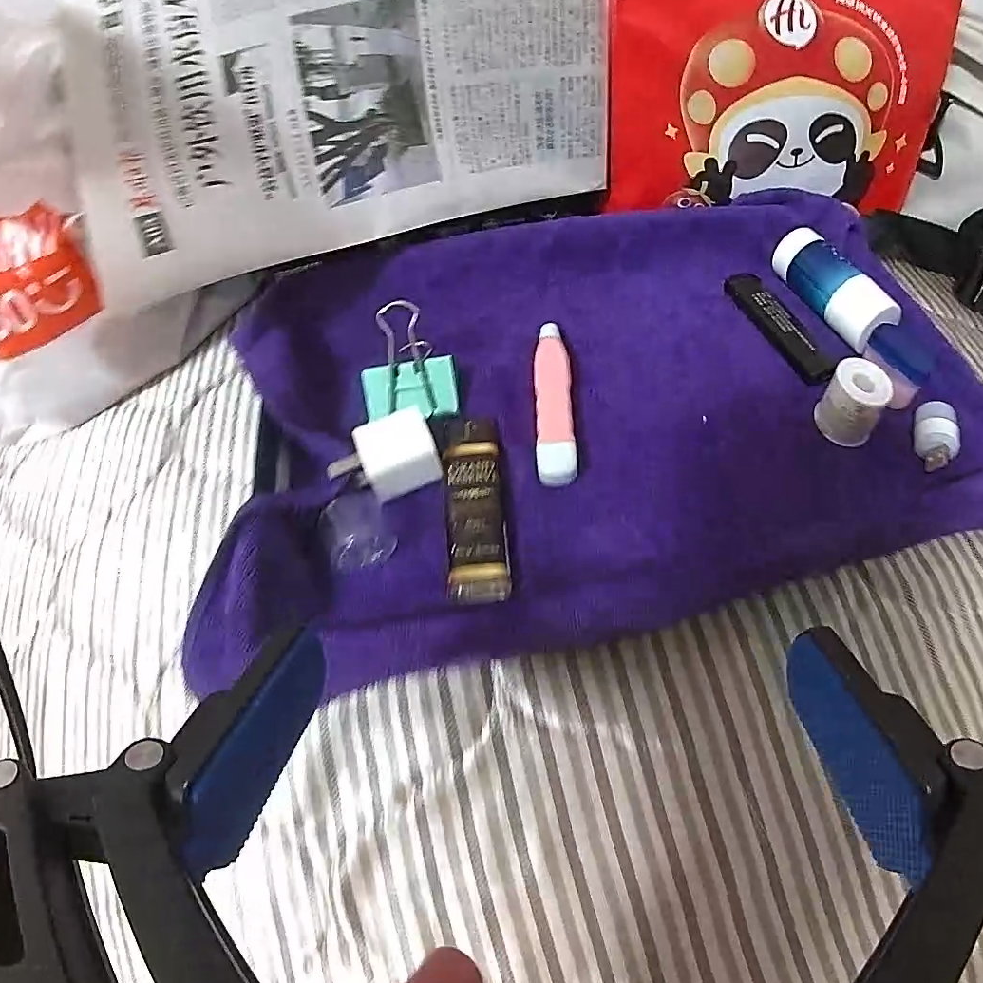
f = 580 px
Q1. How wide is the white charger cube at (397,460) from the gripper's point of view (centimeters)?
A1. 3.0cm.

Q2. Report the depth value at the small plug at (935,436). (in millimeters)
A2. 230mm.

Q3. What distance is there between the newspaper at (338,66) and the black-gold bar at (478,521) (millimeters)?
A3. 222mm.

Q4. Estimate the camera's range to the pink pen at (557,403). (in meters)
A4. 0.248m.

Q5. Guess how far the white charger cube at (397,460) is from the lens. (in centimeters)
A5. 21.9cm.

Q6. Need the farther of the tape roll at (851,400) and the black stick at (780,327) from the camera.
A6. The black stick.

